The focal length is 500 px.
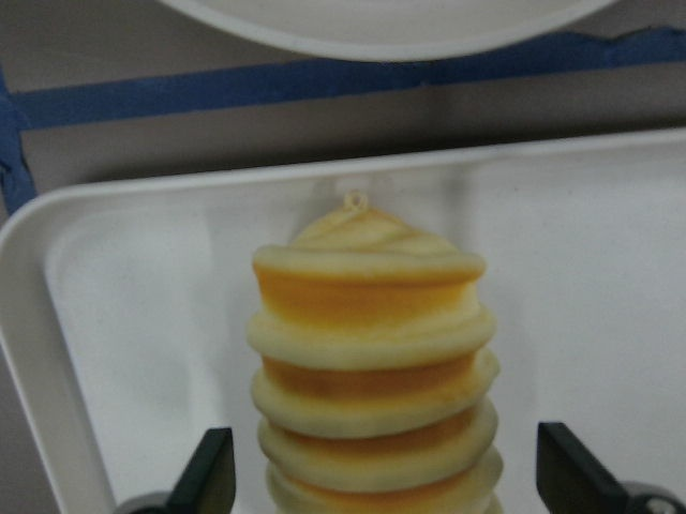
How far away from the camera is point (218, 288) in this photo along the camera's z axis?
14.8 cm

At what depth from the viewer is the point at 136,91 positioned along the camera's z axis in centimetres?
13.3

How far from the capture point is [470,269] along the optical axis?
114 mm

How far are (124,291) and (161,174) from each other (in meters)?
0.04

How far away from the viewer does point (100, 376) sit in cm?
15.8

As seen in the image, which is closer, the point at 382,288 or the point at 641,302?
the point at 382,288

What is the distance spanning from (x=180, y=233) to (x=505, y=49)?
10.2 centimetres

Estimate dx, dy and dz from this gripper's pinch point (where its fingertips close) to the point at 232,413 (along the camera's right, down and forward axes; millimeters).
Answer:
(-49, -8, 2)

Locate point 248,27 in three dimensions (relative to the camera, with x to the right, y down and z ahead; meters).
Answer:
(-0.021, -0.046, 0.100)

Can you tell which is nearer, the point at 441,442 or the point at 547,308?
the point at 441,442

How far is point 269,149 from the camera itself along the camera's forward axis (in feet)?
0.45

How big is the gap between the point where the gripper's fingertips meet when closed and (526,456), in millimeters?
50

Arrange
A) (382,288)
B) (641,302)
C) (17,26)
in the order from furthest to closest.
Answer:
(641,302)
(17,26)
(382,288)

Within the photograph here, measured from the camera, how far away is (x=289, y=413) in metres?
0.12

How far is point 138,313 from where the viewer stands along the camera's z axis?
151 millimetres

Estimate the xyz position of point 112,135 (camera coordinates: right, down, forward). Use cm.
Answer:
(-6.5, -3.3, 13.6)

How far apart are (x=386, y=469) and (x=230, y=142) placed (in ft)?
0.31

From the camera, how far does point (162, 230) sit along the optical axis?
0.468 feet

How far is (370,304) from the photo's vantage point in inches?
4.27

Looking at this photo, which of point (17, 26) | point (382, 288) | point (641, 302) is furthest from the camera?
point (641, 302)

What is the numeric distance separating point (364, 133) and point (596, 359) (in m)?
0.10

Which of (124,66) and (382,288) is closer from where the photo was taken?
(382,288)

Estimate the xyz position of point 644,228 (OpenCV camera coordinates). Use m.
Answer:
(0.085, -0.007, 0.142)

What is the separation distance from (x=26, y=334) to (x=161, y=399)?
0.04 metres

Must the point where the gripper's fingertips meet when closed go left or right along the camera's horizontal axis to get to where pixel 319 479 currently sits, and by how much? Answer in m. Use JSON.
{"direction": "left", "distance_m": 0.018}

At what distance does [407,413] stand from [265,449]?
4.3cm
